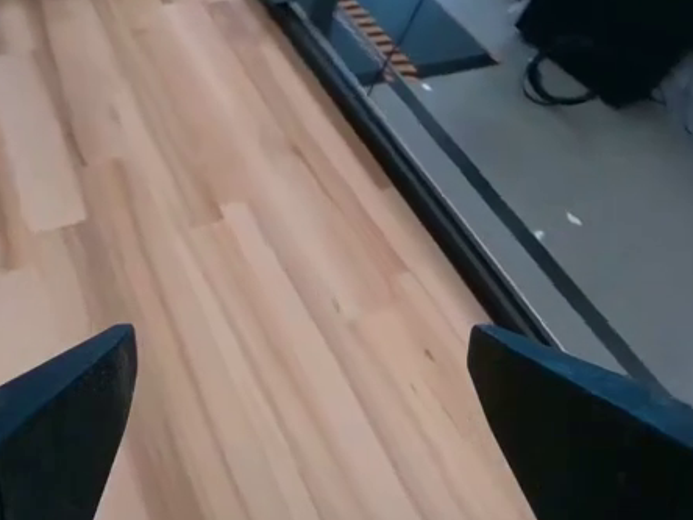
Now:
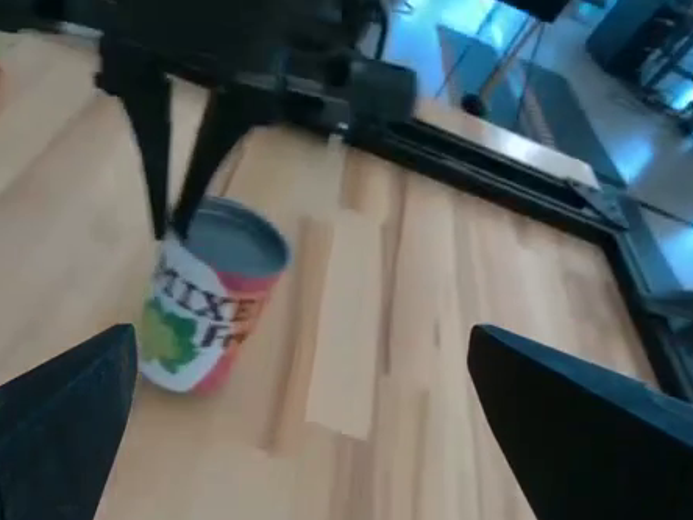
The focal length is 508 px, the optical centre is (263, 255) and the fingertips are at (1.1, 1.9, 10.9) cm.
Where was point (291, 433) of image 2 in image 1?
[25, 248]
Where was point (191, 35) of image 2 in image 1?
out of view
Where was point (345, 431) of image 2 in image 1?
[66, 223]
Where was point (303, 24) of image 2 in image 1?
out of view
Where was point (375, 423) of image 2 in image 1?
[88, 204]
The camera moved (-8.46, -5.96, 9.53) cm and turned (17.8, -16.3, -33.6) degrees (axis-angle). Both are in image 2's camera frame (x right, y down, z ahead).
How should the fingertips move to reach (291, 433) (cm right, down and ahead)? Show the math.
Same point in image 1: (25, 248)
Lens distortion: small
Without the rotation = (25, 248) rotated by (-17.8, 16.3, 33.6) degrees = (173, 312)
Shift in y = 312 - 433 = -121 px
Pixels from centre = 312 - 255 = 57 px
Depth = (focal length * move down - pixels from centre * move ahead) / shift = (508 * (-5.96) - 57 * 9.53) / (-121) = (-3027.68 - 543.21) / (-121) = -3570.89 / (-121) = 29.5 cm
Right of the camera = (x - centre x) * depth / focal length = (291 - 263) * 29.5 / 508 = 1.6 cm
Down from the camera = (y - centre y) * depth / focal length = (433 - 255) * 29.5 / 508 = 10.3 cm
From the fingertips = (right, down, depth) - fingertips = (1.6, 10.3, 29.5) - (1.1, 1.9, 10.9) = (0.5, 8.4, 18.6) cm
Between the fingers? no
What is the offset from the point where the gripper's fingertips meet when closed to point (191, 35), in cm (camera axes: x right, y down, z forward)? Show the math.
Same point in image 1: out of view, so can't triangulate
Depth ~ 15.5 cm
Right of the camera = (x - centre x) * depth / focal length = (191 - 263) * 15.5 / 508 = -2.2 cm
Down from the camera = (y - centre y) * depth / focal length = (35 - 255) * 15.5 / 508 = -6.7 cm
From the fingertips = (right, down, depth) - fingertips = (-2.2, -6.7, 15.5) - (1.1, 1.9, 10.9) = (-3.3, -8.6, 4.6) cm
Between the fingers? no
